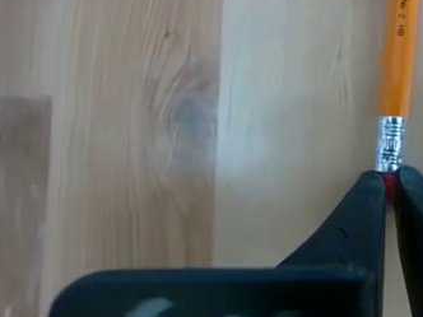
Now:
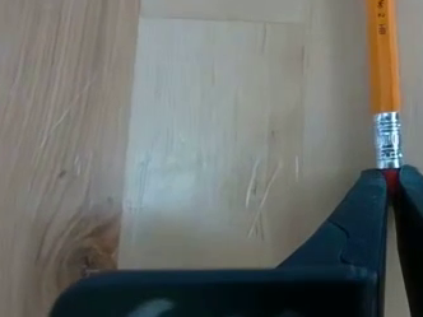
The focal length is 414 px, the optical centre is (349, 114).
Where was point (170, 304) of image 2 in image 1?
on the gripper
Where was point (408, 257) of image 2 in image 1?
on the gripper
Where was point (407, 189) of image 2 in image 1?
on the gripper
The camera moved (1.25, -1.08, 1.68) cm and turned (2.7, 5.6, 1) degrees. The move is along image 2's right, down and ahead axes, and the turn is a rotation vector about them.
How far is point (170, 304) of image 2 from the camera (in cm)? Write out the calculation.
Same point in image 1: it moves with the camera, so can't triangulate
Estimated depth ≈ 3.6 cm
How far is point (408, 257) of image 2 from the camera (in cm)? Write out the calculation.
Same point in image 1: it moves with the camera, so can't triangulate
Estimated depth ≈ 8.8 cm
